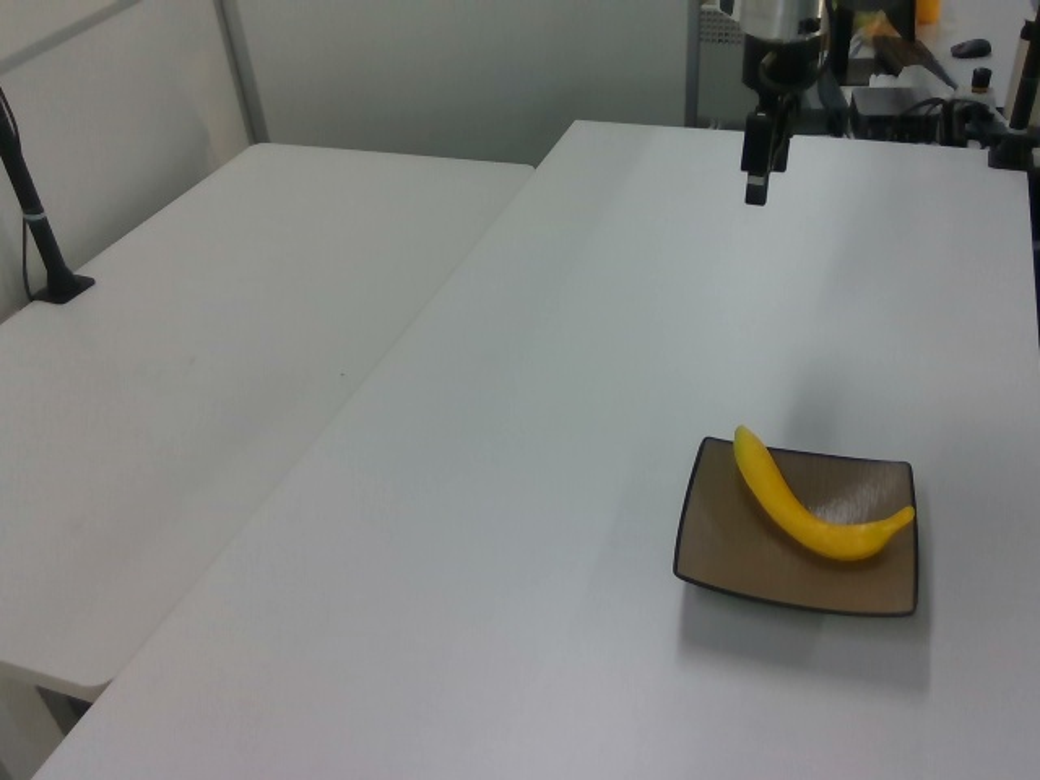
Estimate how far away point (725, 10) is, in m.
1.031
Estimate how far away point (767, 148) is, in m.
0.998
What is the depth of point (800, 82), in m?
0.994
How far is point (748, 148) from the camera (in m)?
1.006
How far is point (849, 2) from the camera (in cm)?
85.3
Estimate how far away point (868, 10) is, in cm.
85.5
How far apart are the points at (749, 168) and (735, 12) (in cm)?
15.8
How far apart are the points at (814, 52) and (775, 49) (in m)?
0.044
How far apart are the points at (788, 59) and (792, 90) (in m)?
0.032
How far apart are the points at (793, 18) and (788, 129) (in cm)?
15.7
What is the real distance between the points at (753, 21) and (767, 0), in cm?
2.7
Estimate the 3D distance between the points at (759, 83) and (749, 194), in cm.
11.3
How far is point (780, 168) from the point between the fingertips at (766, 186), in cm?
4.4
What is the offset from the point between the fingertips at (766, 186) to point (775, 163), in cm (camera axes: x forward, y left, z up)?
2.7, -1.8, 3.1
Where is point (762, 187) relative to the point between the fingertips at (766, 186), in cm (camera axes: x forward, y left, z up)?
-5.0, 1.6, -1.2
